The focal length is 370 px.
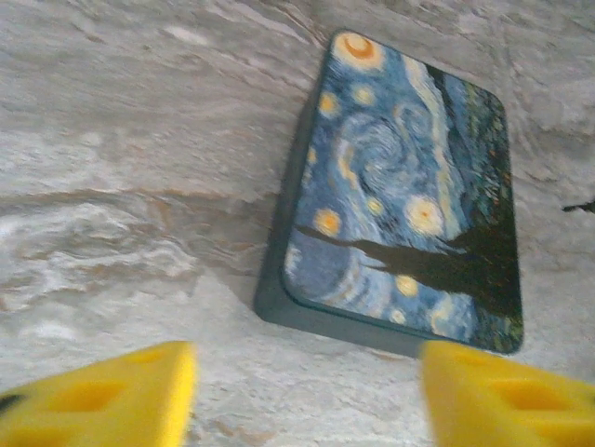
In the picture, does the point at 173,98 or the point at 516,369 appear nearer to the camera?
the point at 516,369

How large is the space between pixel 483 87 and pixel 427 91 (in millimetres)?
195

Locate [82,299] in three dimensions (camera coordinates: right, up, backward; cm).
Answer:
(-11.3, -4.0, -19.2)

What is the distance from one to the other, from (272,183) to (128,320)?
12.4 centimetres

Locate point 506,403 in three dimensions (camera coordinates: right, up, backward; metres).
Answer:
(0.037, -0.031, -0.063)

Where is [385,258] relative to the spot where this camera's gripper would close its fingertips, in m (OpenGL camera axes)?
(0.040, 0.018, -0.079)

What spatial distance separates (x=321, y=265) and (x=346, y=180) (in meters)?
0.05

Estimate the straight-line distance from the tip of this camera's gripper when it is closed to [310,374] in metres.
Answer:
0.13

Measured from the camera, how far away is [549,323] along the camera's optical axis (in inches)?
11.11

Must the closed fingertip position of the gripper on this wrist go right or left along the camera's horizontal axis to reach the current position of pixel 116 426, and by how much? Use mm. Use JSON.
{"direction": "left", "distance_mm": 31}

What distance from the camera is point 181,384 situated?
8.6 centimetres

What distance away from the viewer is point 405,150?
0.20m

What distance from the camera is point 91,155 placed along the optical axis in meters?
0.22

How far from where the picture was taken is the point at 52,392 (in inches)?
2.61

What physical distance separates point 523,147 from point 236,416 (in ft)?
1.15

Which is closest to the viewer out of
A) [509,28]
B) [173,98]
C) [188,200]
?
[188,200]

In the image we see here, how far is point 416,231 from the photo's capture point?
7.21 inches

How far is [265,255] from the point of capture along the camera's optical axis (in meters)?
0.23

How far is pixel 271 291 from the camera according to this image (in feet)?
0.57

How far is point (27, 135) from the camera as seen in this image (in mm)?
215

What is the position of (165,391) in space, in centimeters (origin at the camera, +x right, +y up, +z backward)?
(-2.7, -3.6, -7.7)

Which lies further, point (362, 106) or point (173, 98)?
point (173, 98)

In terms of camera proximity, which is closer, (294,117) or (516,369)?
(516,369)

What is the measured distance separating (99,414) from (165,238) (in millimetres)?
165

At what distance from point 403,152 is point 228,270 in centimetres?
12.3

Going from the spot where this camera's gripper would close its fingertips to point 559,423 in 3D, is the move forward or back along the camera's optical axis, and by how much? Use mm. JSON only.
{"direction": "back", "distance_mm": 36}

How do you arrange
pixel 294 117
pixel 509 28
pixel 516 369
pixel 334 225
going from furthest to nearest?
pixel 509 28 → pixel 294 117 → pixel 334 225 → pixel 516 369
